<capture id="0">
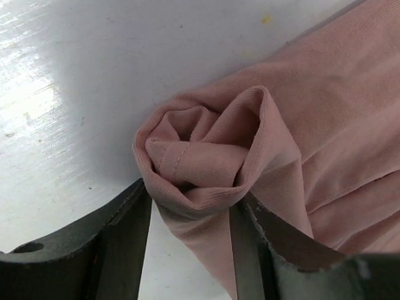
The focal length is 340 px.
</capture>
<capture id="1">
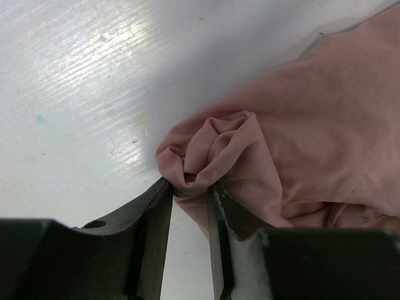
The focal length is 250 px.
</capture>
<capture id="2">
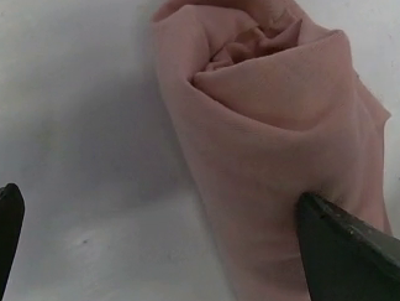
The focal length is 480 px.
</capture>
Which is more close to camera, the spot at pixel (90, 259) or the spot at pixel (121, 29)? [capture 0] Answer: The spot at pixel (90, 259)
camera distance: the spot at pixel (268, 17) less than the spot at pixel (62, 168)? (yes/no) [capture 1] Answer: Yes
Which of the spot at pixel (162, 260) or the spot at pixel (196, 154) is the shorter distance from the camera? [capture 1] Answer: The spot at pixel (162, 260)
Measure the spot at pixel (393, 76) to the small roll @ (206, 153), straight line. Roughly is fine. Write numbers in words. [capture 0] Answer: Eighty-five millimetres
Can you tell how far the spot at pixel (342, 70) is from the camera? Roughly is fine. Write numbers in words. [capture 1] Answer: One hundred twenty-eight millimetres
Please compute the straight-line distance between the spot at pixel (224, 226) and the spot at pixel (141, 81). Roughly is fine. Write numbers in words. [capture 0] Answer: Eighty millimetres
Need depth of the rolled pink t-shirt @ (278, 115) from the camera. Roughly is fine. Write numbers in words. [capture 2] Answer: One hundred forty millimetres
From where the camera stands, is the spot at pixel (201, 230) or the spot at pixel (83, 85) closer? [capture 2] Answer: The spot at pixel (83, 85)
